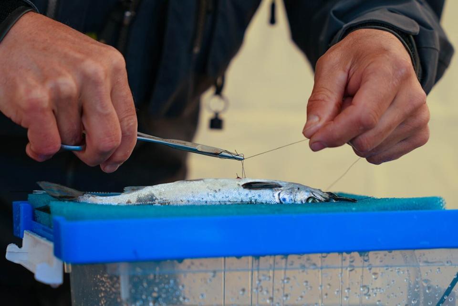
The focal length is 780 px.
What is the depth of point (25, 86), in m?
0.59
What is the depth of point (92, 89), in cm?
60.4
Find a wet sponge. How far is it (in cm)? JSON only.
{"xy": [120, 213], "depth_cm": 54.2}
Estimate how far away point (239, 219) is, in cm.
53.0
